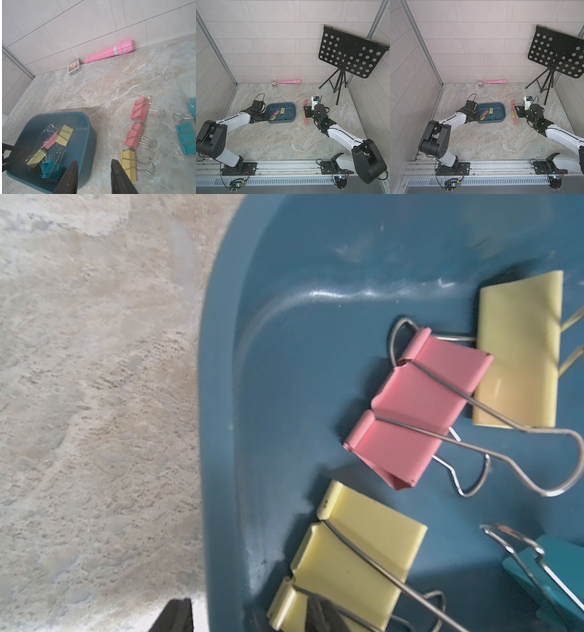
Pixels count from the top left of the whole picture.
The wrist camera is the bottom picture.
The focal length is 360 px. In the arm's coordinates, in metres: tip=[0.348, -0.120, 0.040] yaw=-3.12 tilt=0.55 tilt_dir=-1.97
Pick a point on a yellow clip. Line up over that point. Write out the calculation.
Yellow clip: pixel (352, 561)
Going straight down, the gripper lands at: (239, 559)
Offset right in the image: about 0.035 m
Offset up in the image: about 0.000 m
Image right, in the arm's axes = (cos(yaw), sin(yaw)) = (cos(-3.12), sin(-3.12)) = (-1.000, -0.022)
Image up, in the arm's axes = (-sin(yaw), cos(yaw)) = (0.022, -1.000)
Move = offset right * image right + offset up * image up = 0.035 * (-1.000, -0.022) + 0.000 * (0.022, -1.000) = (-0.035, -0.001) m
Target = tip + move = (0.348, -0.120) + (-0.035, -0.001) = (0.313, -0.121) m
Distance to move = sqrt((-0.035)^2 + (-0.001)^2) = 0.035 m
Already lined up (within 0.02 m)? 0.035 >= 0.02, so no
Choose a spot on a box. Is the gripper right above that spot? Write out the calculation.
Box: pixel (363, 210)
Going straight down, the gripper lands at: (239, 559)
Offset right in the image: about 0.028 m
Offset up in the image: about 0.098 m
Image right, in the arm's axes = (cos(yaw), sin(yaw)) = (cos(-3.12), sin(-3.12)) = (-1.000, -0.022)
Image up, in the arm's axes = (-sin(yaw), cos(yaw)) = (0.022, -1.000)
Move = offset right * image right + offset up * image up = 0.028 * (-1.000, -0.022) + 0.098 * (0.022, -1.000) = (-0.026, -0.099) m
Target = tip + move = (0.348, -0.120) + (-0.026, -0.099) = (0.322, -0.219) m
Distance to move = sqrt((-0.026)^2 + (-0.099)^2) = 0.102 m
Lined up (within 0.02 m)? 0.102 >= 0.02, so no
